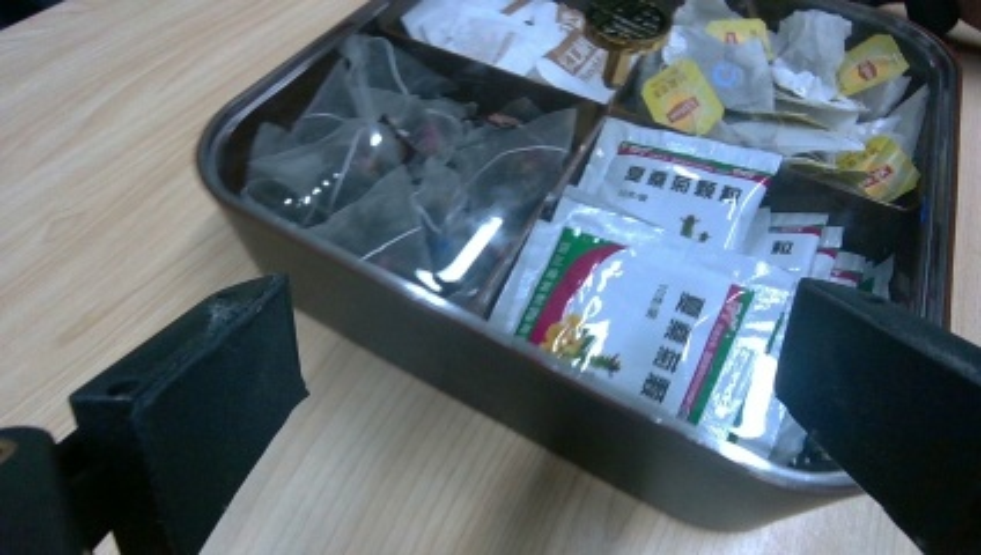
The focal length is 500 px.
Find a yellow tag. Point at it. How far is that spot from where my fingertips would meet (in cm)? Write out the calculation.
Where the fingertips would meet: at (533, 311), depth ~ 11.4 cm
Yellow tag: at (683, 102), depth ~ 21.6 cm
Forward = object depth - fingertip depth = 21.6 - 11.4 = 10.2 cm
Right of the fingertips ~ 7.4 cm
Down from the fingertips ~ -8.3 cm
Total distance = sqrt(forward**2 + right**2 + down**2) = sqrt(10.2**2 + 7.4**2 + (-8.3)**2) = 15.1 cm
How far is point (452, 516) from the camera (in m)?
0.17
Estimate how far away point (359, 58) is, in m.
0.23
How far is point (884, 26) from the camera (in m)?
0.23
